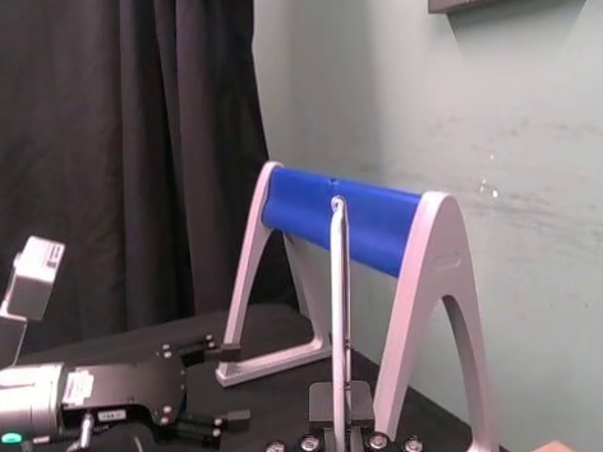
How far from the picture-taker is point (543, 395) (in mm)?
763

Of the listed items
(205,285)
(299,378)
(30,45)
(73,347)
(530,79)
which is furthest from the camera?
(30,45)

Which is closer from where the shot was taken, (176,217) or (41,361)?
(41,361)

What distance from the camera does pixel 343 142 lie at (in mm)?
1134

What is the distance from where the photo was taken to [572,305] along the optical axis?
695 millimetres

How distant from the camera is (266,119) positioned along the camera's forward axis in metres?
1.44

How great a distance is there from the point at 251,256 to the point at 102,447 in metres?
0.26

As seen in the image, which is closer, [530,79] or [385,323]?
[530,79]

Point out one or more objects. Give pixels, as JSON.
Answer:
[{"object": "thermometer", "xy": [336, 324]}]

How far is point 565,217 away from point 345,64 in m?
0.59

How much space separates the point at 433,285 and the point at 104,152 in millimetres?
960

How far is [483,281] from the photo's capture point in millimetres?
832

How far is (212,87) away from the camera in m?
0.99

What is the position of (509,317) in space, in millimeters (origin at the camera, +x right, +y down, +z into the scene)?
(331, 146, 798)

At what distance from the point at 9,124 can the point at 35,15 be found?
25.0cm

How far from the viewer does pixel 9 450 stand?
53.0cm

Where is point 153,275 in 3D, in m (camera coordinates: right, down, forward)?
(-0.330, 0.110, 1.133)

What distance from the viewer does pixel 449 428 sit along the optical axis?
53.9 centimetres
